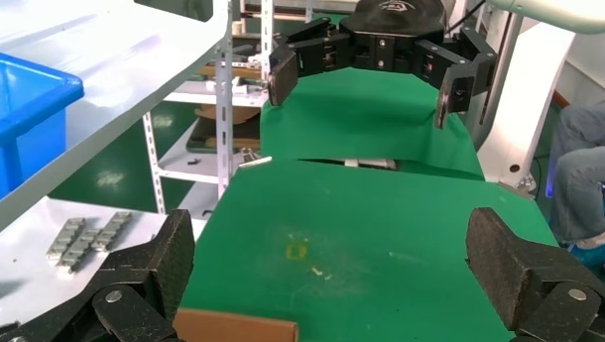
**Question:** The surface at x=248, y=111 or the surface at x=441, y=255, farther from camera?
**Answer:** surface at x=248, y=111

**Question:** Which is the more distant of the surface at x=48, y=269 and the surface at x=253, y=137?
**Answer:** surface at x=253, y=137

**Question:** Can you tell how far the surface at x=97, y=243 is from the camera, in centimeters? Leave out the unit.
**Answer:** 82

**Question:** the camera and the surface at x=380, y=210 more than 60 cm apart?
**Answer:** yes

